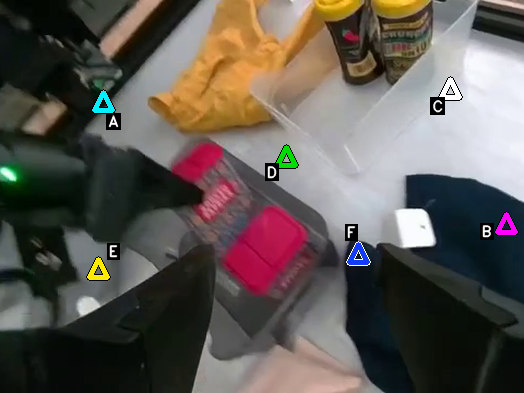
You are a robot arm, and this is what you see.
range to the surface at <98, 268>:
0.432 metres
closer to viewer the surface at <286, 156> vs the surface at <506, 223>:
The surface at <506, 223>
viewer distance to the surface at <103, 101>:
0.626 metres
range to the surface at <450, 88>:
0.370 metres
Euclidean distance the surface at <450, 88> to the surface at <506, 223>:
0.161 metres
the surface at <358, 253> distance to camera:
0.328 metres
